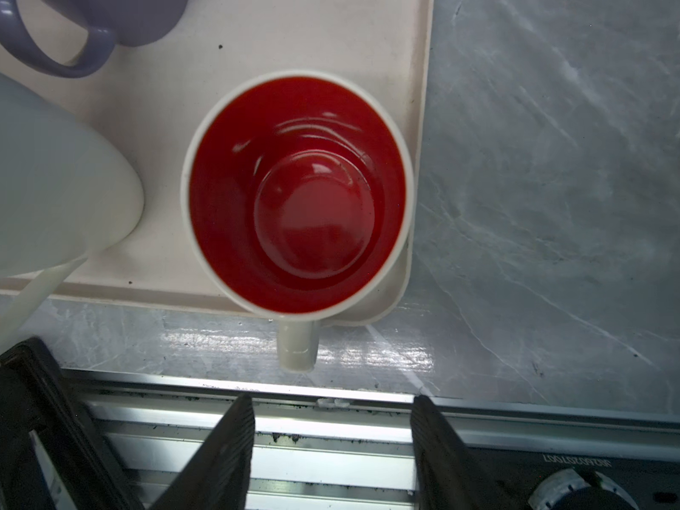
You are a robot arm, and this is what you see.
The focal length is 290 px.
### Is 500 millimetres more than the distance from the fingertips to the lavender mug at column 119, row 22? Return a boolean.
true

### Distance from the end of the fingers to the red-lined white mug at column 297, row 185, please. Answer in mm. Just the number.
114

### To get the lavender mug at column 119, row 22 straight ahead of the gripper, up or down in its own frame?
up

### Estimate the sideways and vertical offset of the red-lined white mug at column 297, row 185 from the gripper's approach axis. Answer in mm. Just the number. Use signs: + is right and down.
-21, -42

